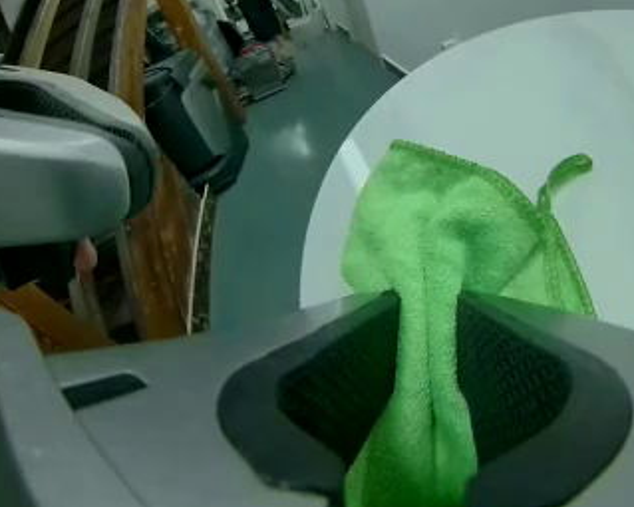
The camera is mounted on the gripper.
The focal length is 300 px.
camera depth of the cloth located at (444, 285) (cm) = 11.1
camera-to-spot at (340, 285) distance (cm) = 15.4
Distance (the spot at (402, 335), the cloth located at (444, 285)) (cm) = 2.5
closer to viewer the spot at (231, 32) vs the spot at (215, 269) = spot at (215, 269)
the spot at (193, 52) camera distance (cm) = 161.3
